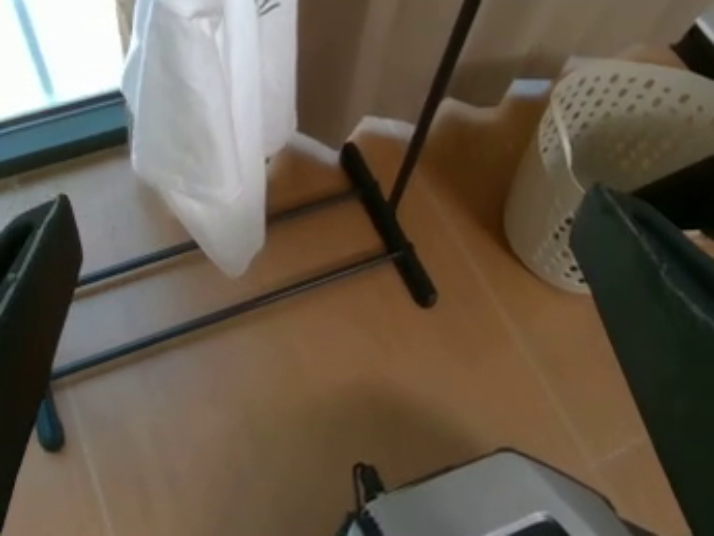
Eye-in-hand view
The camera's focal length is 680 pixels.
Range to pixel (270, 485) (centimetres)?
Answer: 115.0 centimetres
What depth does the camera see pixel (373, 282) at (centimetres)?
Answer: 134.9 centimetres
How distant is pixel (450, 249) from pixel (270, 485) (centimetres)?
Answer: 58.6 centimetres
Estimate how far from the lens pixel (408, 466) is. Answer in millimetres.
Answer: 1208 millimetres
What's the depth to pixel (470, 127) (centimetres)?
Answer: 156.3 centimetres
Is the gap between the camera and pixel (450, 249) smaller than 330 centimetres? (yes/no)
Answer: yes
